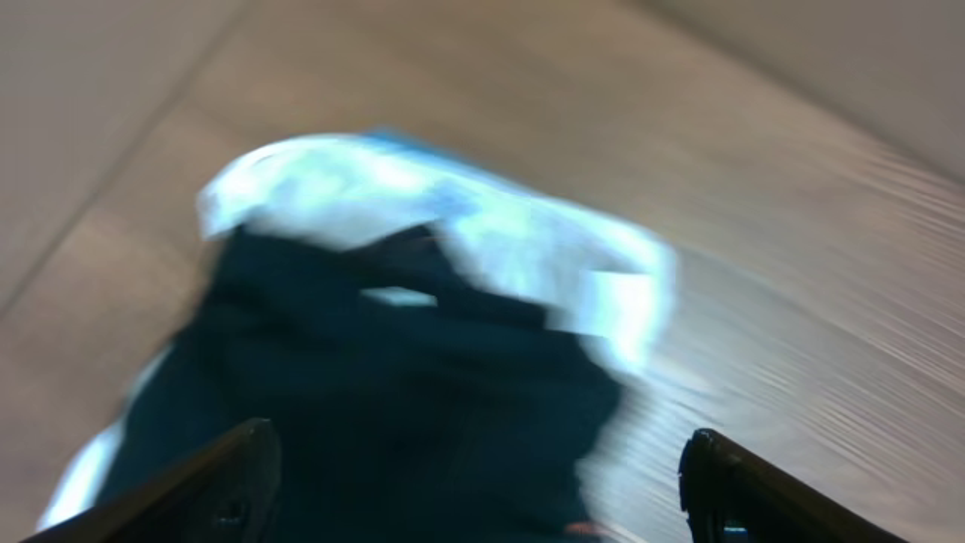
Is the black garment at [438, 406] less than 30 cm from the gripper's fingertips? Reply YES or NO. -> YES.
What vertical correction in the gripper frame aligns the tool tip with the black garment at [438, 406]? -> 11.7 cm down.
